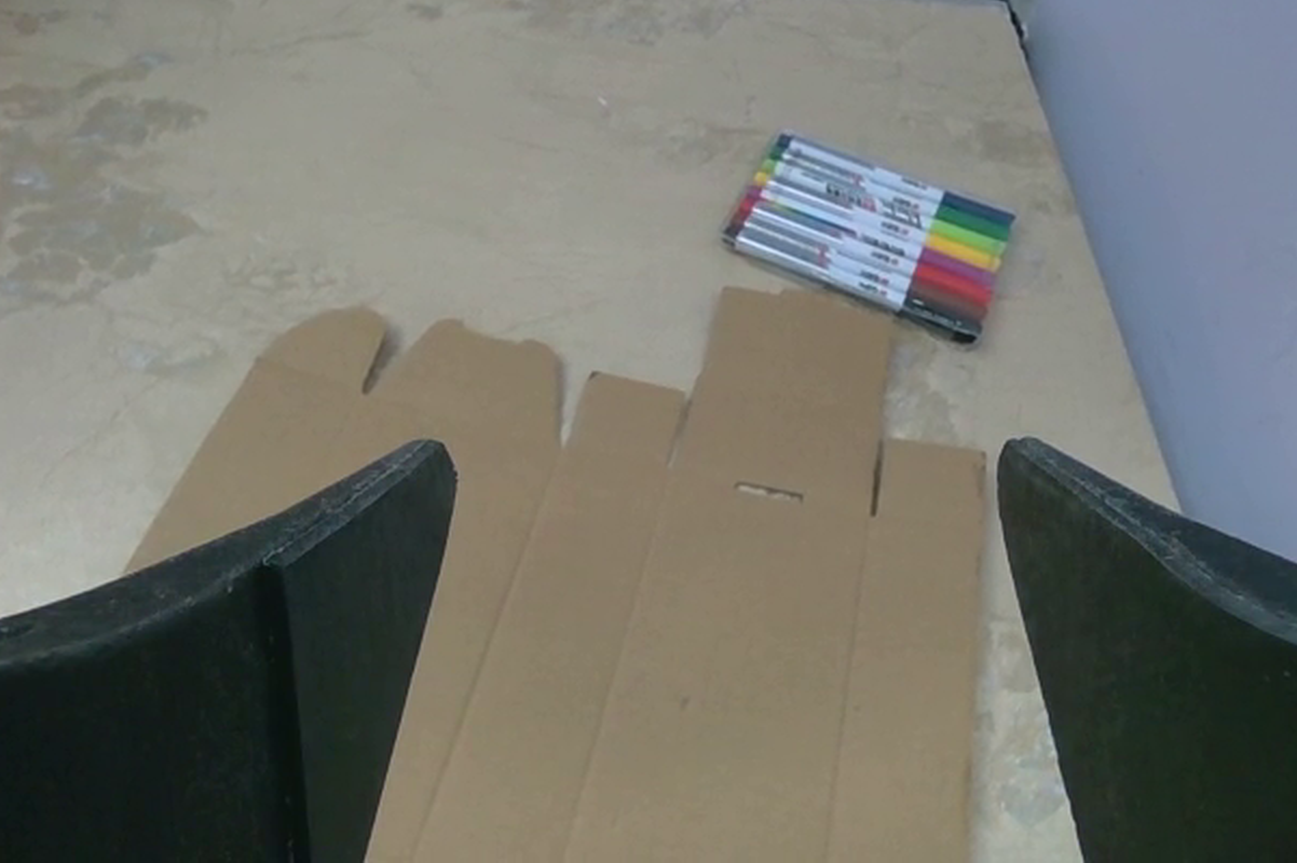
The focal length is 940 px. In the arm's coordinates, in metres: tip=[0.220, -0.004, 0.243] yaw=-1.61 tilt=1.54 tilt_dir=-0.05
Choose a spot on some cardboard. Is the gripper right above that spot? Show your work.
Cardboard: pixel (691, 691)
Where the gripper would land: (647, 797)
Gap right in the picture ≈ 0.014 m
Gap up in the picture ≈ 0.039 m
Picture right, in the arm's axes = (cos(yaw), sin(yaw)) = (cos(-1.61), sin(-1.61)) = (-0.039, -0.999)
Picture up, in the arm's axes = (-sin(yaw), cos(yaw)) = (0.999, -0.039)
Move = gap right × picture right + gap up × picture up = 0.014 × (-0.039, -0.999) + 0.039 × (0.999, -0.039) = (0.038, -0.016) m
Goal = tip + move = (0.220, -0.004) + (0.038, -0.016) = (0.258, -0.020) m
Distance to move = √(0.038² + (-0.016)²) = 0.041 m
Lined up (within 0.02 m)? 0.041 ≥ 0.02, so no
